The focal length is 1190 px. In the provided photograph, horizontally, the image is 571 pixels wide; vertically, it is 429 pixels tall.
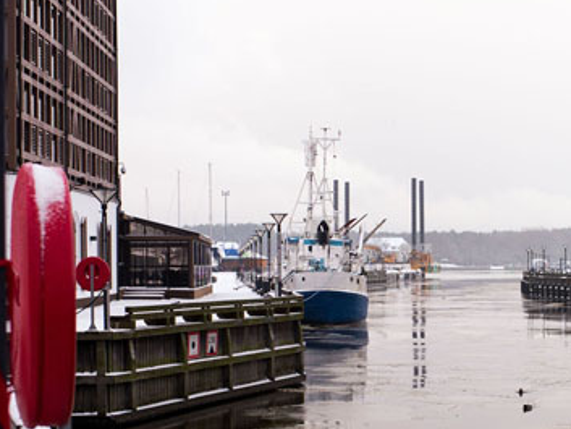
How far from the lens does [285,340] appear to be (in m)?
31.5

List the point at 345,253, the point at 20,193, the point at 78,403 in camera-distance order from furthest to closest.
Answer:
1. the point at 345,253
2. the point at 78,403
3. the point at 20,193

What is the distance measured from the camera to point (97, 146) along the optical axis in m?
72.3

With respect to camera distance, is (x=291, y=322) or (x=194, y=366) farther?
(x=291, y=322)

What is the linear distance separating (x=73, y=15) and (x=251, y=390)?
41.1 metres

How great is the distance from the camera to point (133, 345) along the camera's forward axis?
2355 centimetres

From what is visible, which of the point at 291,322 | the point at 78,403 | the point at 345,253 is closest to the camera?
the point at 78,403

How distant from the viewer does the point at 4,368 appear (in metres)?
5.00

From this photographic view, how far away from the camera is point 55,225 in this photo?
5844 millimetres

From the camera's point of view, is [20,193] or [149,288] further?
[149,288]

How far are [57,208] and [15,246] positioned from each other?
0.42 m

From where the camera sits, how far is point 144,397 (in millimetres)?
24046

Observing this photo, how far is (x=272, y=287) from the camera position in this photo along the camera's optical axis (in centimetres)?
7319

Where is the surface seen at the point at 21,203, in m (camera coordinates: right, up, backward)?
(-1.30, 0.05, -6.03)

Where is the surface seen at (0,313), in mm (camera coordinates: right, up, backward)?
(-1160, -406, -4963)

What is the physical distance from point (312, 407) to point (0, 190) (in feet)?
74.7

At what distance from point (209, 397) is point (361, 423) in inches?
147

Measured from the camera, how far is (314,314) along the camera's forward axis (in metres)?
66.5

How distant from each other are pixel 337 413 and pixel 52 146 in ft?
118

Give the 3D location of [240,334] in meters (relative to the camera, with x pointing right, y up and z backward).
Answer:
(-1.09, -2.88, -28.70)

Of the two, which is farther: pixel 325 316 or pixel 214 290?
pixel 214 290

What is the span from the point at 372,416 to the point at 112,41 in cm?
5648

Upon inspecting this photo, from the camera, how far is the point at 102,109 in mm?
74459
